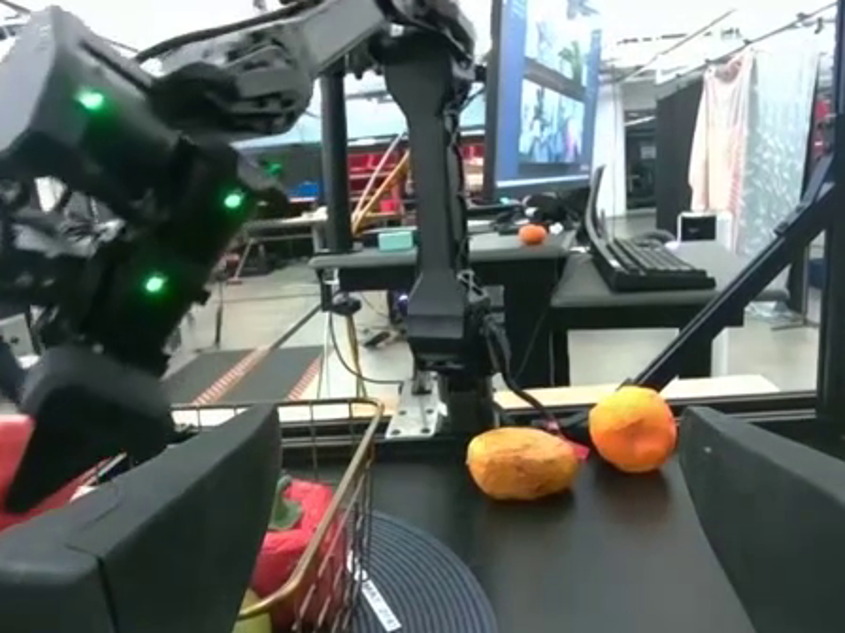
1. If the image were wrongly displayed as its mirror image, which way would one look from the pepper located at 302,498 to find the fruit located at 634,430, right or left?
Left.
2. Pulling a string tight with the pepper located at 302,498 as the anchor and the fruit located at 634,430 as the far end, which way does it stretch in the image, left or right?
Right.
